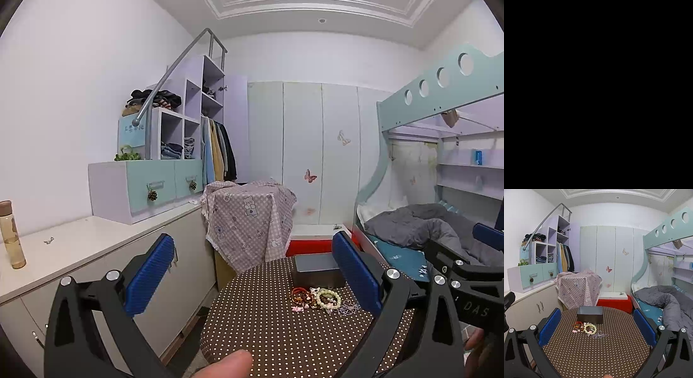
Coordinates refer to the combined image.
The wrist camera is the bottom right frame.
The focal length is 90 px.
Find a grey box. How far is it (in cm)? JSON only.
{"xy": [590, 315], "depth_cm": 44.8}
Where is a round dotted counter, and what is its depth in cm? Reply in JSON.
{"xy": [597, 351], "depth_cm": 27.8}
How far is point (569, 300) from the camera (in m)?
1.27
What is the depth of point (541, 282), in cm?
102.1
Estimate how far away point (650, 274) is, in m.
1.70
